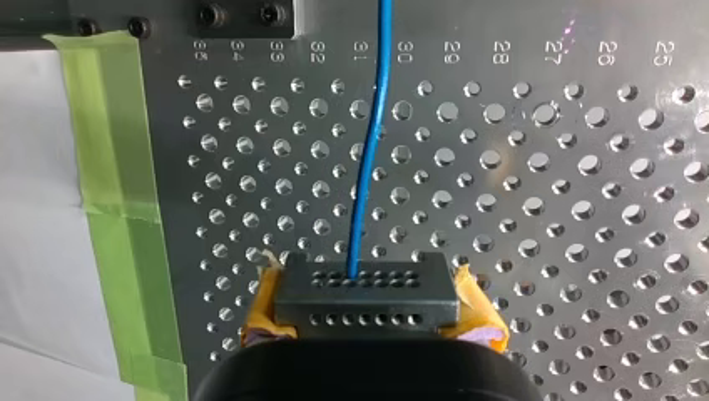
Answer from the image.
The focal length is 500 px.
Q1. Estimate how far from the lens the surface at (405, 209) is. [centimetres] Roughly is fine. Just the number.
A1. 24

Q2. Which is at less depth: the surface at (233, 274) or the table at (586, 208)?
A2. table at (586, 208)

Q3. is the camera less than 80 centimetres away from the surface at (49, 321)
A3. yes

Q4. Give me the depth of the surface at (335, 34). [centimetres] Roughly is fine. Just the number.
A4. 22

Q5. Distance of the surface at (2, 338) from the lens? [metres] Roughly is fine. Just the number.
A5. 0.36

